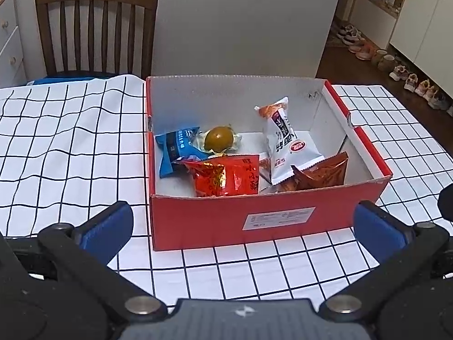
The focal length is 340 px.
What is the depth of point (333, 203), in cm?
37.1
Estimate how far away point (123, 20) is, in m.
1.098
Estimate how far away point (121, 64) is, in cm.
118.4
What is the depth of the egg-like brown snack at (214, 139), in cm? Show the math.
Actual size ≈ 4.7 cm
Edges: (203, 139), (235, 139)
Apparent size = 235 - 203 = 32 px
Depth = focal length · actual size / apparent size = 340 · 4.7 / 32 = 49.9 cm
